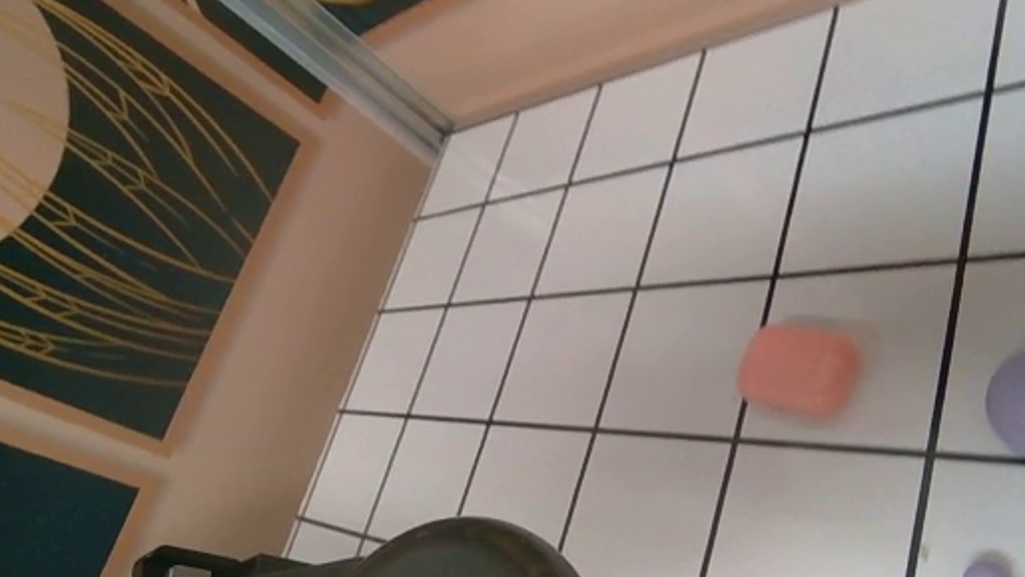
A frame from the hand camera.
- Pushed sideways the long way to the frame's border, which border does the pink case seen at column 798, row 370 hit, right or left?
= left
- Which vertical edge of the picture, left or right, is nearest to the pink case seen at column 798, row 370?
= right
